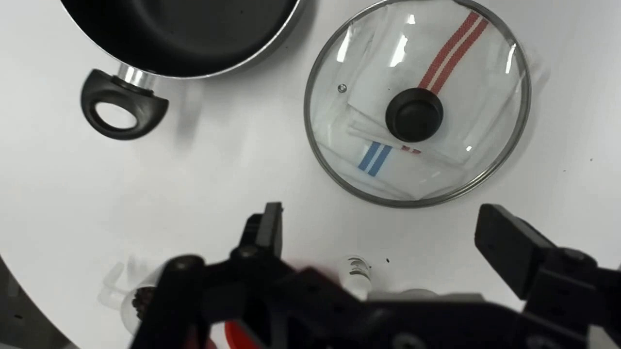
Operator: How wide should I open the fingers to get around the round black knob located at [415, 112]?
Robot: about 2.4in
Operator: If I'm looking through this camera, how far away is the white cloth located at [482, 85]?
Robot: about 16.2in
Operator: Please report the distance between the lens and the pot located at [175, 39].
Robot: about 17.1in
